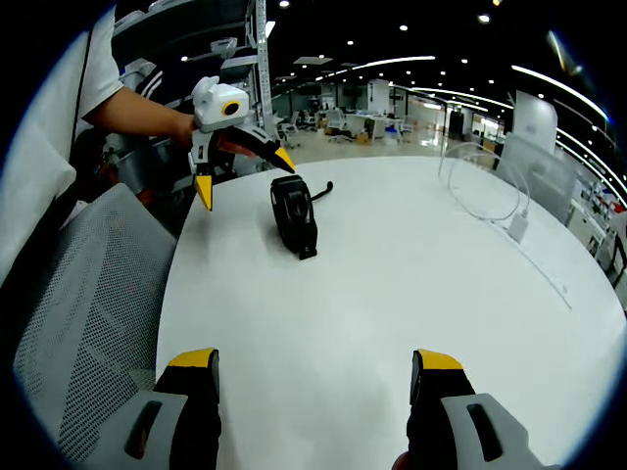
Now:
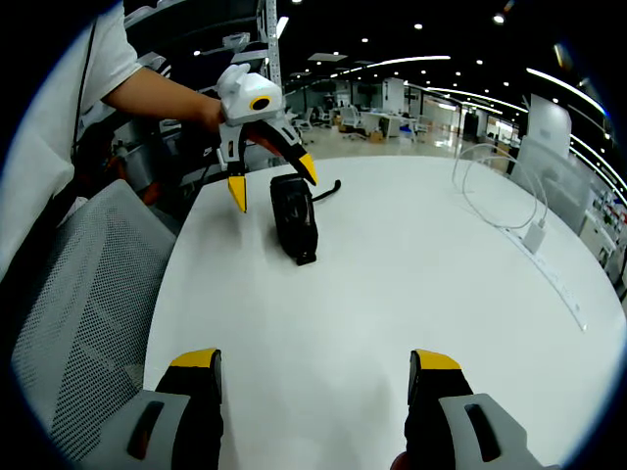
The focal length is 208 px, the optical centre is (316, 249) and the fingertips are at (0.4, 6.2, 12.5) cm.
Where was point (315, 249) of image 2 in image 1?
[315, 244]
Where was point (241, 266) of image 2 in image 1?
[242, 264]
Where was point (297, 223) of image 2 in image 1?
[297, 221]
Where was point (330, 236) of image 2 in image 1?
[327, 234]
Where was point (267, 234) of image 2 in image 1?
[268, 232]
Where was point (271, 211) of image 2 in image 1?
[271, 211]
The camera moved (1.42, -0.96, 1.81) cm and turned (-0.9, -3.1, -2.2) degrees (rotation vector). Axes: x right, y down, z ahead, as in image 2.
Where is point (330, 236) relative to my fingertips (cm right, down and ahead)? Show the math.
Match in image 1: (327, 234)
Lens distortion: small
Without the rotation = (327, 234) rotated by (0.9, 3.1, 2.2) degrees = (339, 231)
Shift in x = 339 − 330 = 9 px, too small to triangulate
Estimated depth ≈ 28.0 cm
Right of the camera = (x − centre x) × depth / focal length = (330 − 316) × 28.0 / 208 = 1.9 cm
Down from the camera = (y − centre y) × depth / focal length = (236 − 249) × 28.0 / 208 = -1.8 cm
Offset = (right, down, depth) − fingertips = (1.9, -1.8, 28.0) − (0.4, 6.2, 12.5) = (1.5, -8.0, 15.5) cm
If I closed now, would that point be between the fingertips? no
